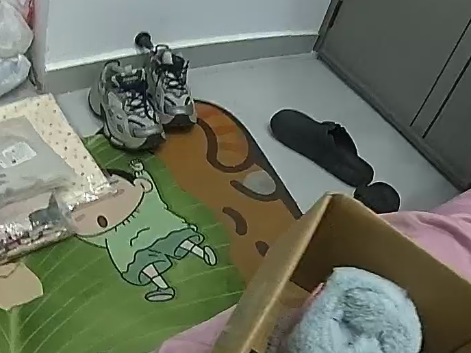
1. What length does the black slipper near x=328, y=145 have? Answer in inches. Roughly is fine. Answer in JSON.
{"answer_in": 11}
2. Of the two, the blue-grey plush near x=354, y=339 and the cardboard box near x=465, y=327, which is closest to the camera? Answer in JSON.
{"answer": "blue-grey plush"}
